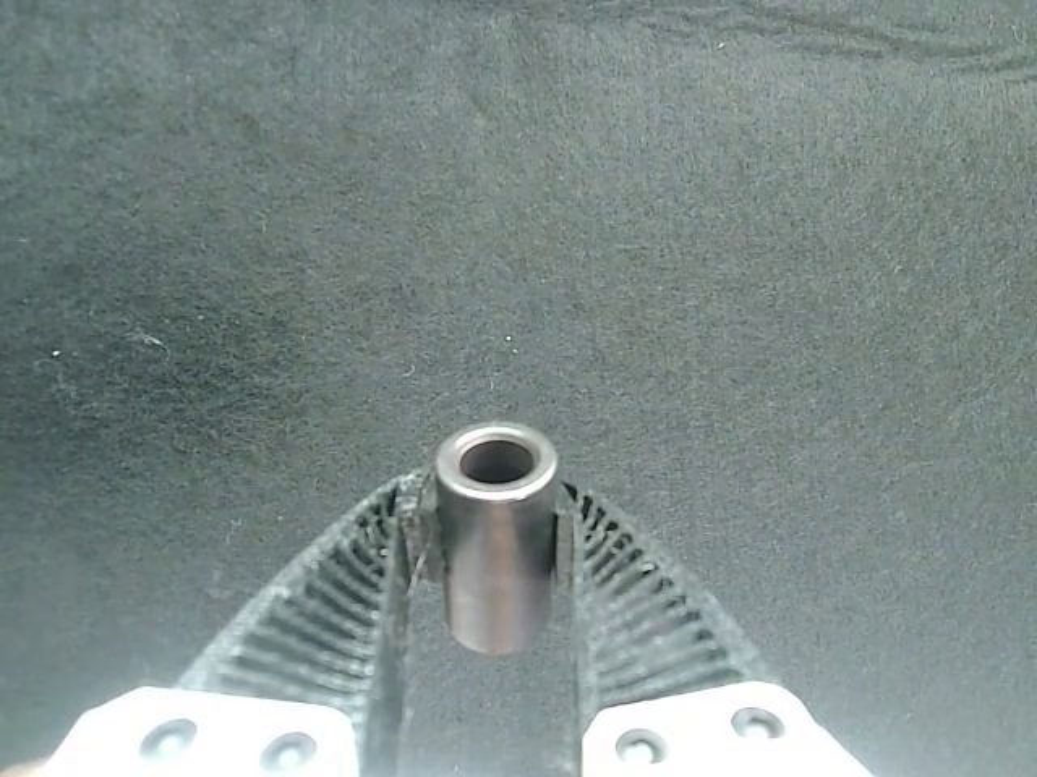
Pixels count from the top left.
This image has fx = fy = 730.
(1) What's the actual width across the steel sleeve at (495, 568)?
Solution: ~2.0cm
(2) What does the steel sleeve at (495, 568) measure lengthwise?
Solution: ~4.1cm
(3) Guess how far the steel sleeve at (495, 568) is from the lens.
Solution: ~11.8cm
